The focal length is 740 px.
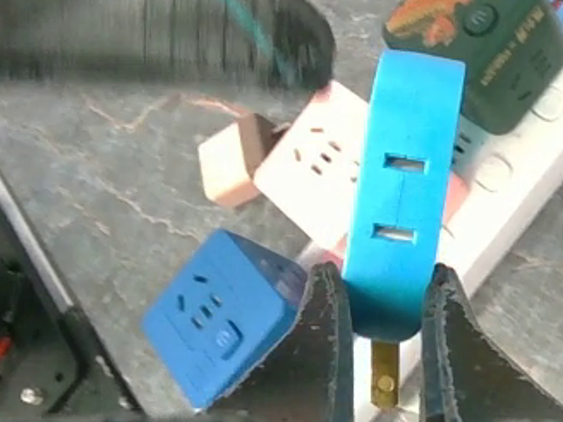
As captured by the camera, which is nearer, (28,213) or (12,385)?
(12,385)

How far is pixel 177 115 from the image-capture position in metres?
0.516

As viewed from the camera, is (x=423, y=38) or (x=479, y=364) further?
(x=423, y=38)

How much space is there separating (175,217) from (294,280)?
16.1cm

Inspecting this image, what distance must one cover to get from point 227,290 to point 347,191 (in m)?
0.068

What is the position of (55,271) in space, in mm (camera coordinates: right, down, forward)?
(-149, 41, 535)

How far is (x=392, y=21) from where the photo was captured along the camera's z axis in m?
0.321

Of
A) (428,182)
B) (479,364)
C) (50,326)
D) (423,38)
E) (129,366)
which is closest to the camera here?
(479,364)

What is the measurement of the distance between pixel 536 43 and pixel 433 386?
250mm

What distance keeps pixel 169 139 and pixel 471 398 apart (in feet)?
1.472

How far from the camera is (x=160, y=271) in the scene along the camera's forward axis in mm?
478

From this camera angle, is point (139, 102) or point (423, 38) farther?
point (139, 102)

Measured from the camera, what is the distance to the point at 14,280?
0.529m

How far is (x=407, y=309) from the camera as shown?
0.380ft

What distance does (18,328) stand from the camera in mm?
522

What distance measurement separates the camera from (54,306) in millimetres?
521

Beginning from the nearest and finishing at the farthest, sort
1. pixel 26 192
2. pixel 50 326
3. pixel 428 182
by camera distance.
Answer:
pixel 428 182, pixel 50 326, pixel 26 192

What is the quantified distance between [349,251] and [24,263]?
1.494 ft

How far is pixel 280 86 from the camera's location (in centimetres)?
14.4

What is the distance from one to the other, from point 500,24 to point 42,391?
360 millimetres

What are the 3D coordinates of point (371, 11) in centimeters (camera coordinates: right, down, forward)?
(5.6, -12.2, 44.8)

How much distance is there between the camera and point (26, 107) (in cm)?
61.9

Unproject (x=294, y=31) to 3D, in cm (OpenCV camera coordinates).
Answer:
(0.3, -3.4, 14.1)
